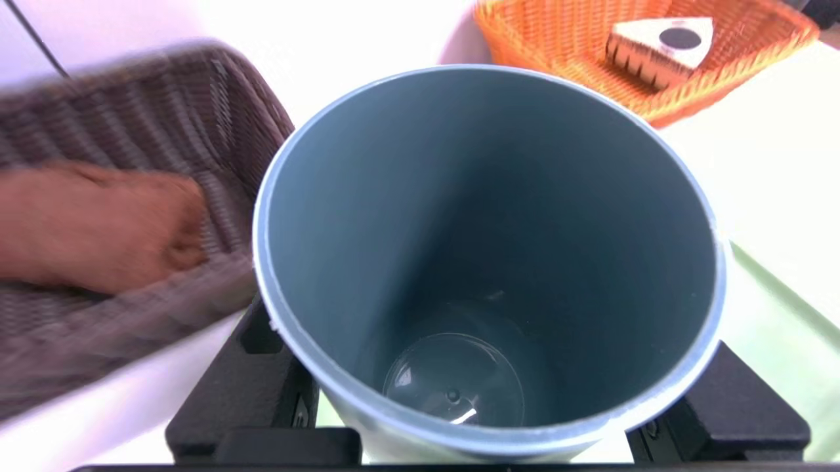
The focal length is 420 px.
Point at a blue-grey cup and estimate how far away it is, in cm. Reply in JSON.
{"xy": [486, 263], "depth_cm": 14.3}
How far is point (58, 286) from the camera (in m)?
0.286
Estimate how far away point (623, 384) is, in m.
0.088
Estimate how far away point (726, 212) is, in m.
0.378
